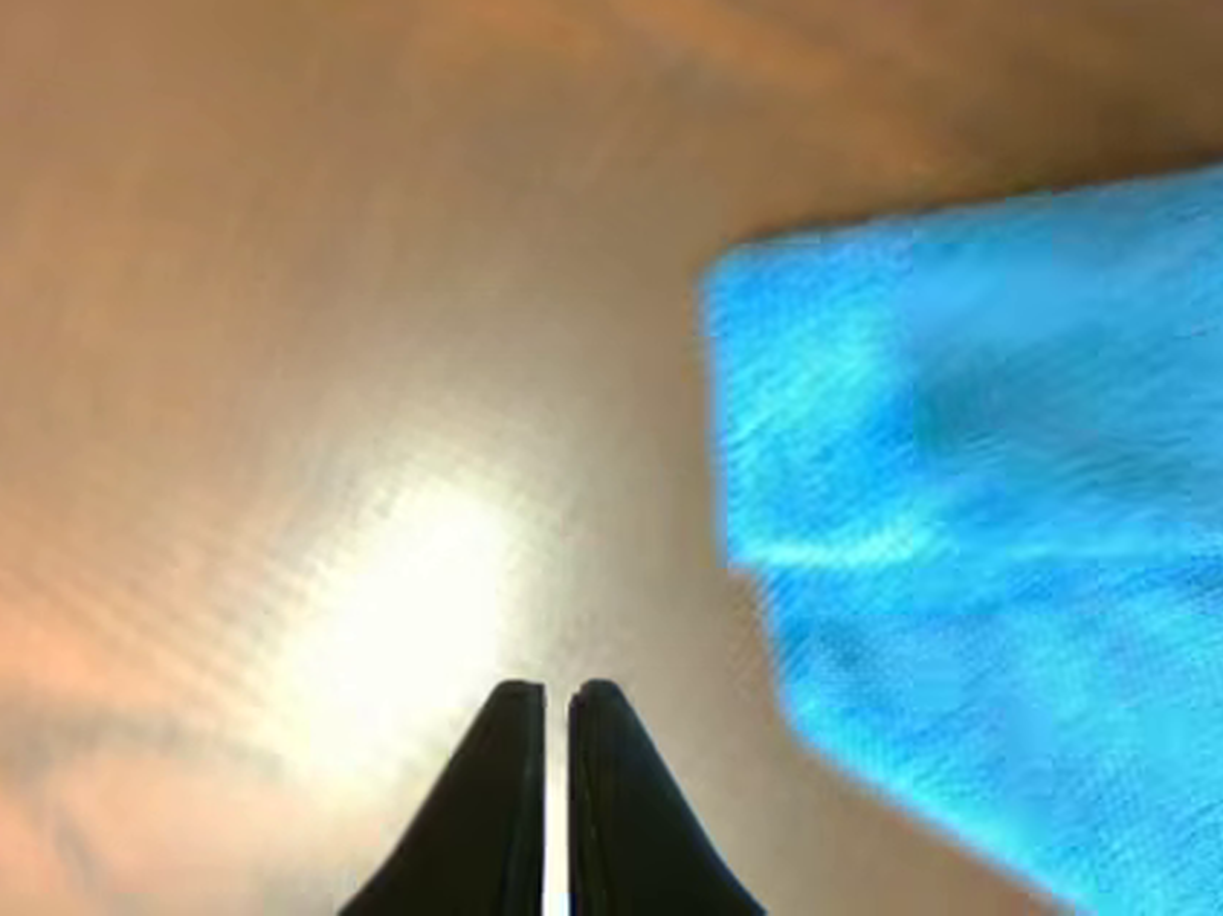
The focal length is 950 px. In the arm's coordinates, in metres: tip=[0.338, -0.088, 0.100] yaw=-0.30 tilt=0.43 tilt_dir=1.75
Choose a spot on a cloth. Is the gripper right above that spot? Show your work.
Cloth: at (1094, 404)
Going straight down, the gripper lands at: (651, 514)
Error right in the picture ≈ 0.082 m
Error up in the picture ≈ 0.027 m
Picture right, in the arm's axes = (cos(yaw), sin(yaw)) = (cos(-0.30), sin(-0.30)) = (0.955, -0.296)
Picture up, in the arm's axes = (-sin(yaw), cos(yaw)) = (0.296, 0.955)
Move = error right × picture right + error up × picture up = 0.082 × (0.955, -0.296) + 0.027 × (0.296, 0.955) = (0.086, 0.002) m
New position = tip + move = (0.338, -0.088) + (0.086, 0.002) = (0.424, -0.086) m
Length of the move = √(0.086² + 0.002²) = 0.086 m
Lined up (within 0.02 m)? 0.086 ≥ 0.02, so no
